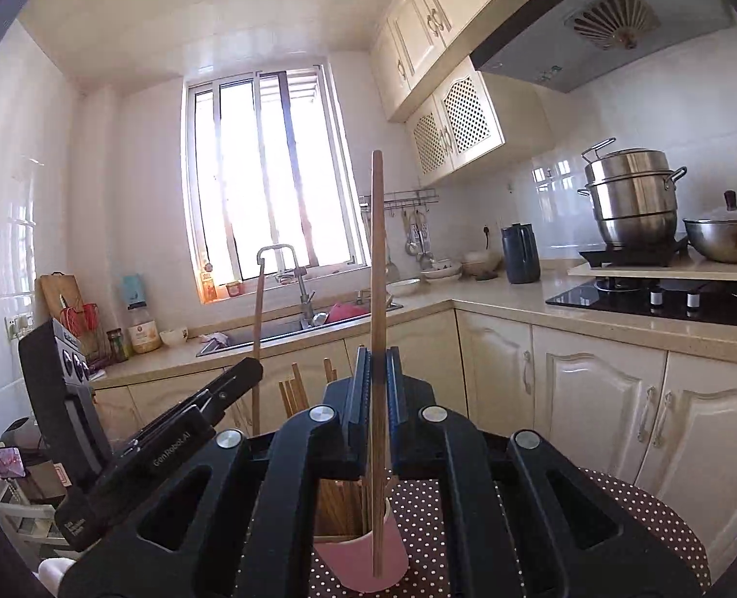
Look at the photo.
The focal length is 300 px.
Q: What's the 3D distance the spot at (560, 272) to the spot at (556, 335)? Use millimetres. Format: JSON
A: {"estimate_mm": 578}
Q: Check whether the distance from the camera to the spot at (556, 335) is below 410 mm. Format: JSON
A: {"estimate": false}
Q: At what distance from the camera does the spot at (461, 234) appear? Use millimetres. Format: JSON
A: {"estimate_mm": 1698}
Q: I'm checking: the spot at (211, 126) further than 2000 mm from the camera? Format: JSON
A: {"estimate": false}
Q: Along the viewing direction, how far away is the spot at (568, 359)? Use millimetres. Format: JSON
A: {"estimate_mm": 603}
